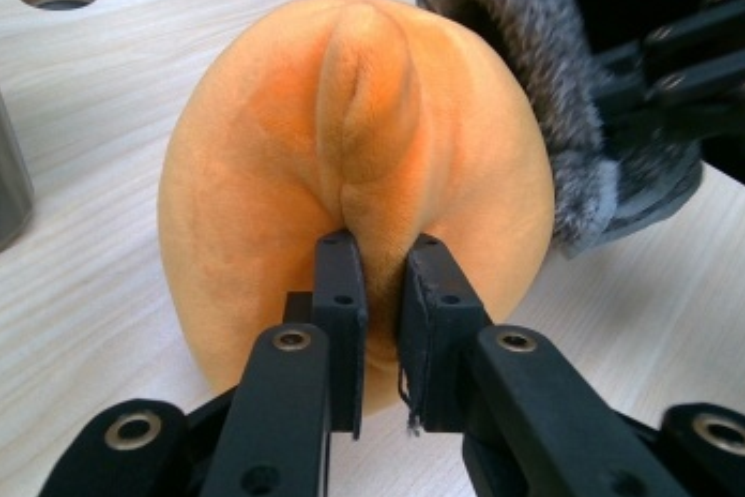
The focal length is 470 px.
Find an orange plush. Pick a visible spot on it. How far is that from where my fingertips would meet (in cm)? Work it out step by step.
Where the fingertips would meet: at (378, 272), depth ≈ 11.2 cm
Orange plush: at (356, 127), depth ≈ 8.6 cm
Forward = object depth - fingertip depth = 8.6 - 11.2 = -2.6 cm
Right of the fingertips ≈ -0.7 cm
Down from the fingertips ≈ -2.8 cm
Total distance = √(forward² + right² + down²) = √((-2.6)² + (-0.7)² + (-2.8)²) = 3.9 cm
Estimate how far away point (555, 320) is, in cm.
21.6
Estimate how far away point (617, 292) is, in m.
0.233
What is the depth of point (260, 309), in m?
0.111
